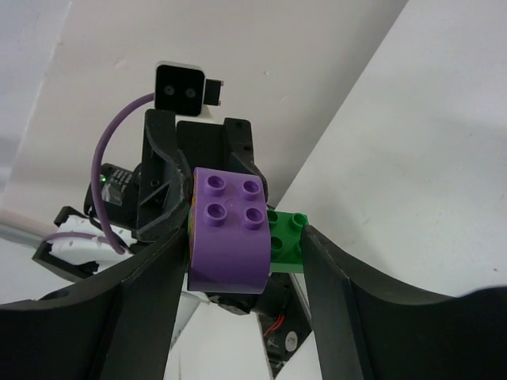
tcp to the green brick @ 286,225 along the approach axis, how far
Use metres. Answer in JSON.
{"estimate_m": 0.009}
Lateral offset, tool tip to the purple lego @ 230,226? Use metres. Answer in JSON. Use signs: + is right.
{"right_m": -0.005}
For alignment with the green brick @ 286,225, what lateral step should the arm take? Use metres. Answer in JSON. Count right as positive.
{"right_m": 0.021}
